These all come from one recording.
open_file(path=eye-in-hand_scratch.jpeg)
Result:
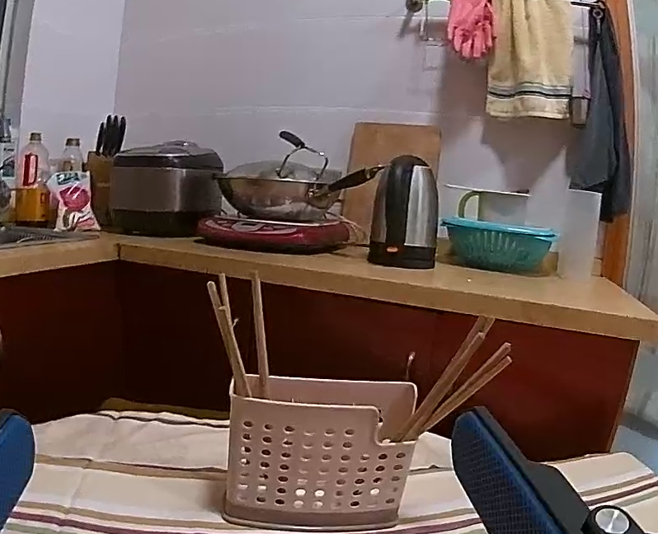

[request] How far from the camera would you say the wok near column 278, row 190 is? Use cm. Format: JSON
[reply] {"answer_cm": 118.2}
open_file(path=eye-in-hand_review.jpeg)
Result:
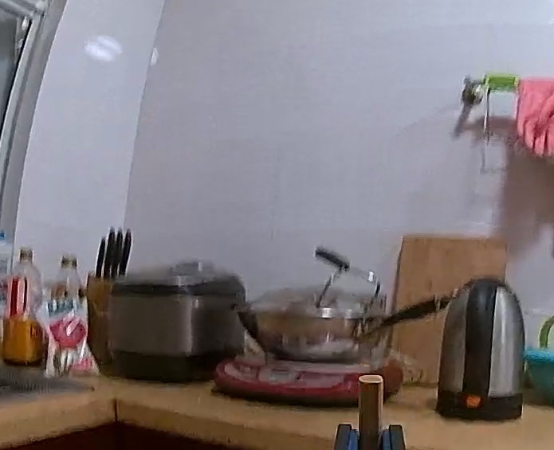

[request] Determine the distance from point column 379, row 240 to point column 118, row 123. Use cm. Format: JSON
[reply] {"answer_cm": 100.7}
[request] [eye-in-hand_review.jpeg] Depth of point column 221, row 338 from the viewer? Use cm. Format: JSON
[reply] {"answer_cm": 102.6}
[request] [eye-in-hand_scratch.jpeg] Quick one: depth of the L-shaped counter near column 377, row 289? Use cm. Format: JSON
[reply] {"answer_cm": 90.9}
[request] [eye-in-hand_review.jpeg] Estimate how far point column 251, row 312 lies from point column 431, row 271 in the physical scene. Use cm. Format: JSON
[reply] {"answer_cm": 47.0}
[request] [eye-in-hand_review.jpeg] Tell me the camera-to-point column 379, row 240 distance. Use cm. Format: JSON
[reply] {"answer_cm": 124.2}
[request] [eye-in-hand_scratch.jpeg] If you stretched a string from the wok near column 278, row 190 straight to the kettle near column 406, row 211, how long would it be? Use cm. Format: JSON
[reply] {"answer_cm": 31.8}
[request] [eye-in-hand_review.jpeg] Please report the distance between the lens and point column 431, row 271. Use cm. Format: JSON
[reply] {"answer_cm": 113.5}
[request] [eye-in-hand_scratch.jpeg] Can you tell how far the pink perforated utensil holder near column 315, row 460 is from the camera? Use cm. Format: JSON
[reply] {"answer_cm": 46.1}
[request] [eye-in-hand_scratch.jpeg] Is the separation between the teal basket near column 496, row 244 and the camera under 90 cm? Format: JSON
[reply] {"answer": false}
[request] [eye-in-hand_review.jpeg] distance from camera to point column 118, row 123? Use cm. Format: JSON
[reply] {"answer_cm": 165.3}
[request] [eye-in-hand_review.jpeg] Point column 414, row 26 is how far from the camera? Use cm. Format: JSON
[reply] {"answer_cm": 131.3}
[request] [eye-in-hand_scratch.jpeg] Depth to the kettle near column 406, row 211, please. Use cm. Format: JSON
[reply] {"answer_cm": 104.1}
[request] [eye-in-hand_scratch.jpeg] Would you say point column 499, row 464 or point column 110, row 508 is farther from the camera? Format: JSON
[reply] {"answer": "point column 110, row 508"}
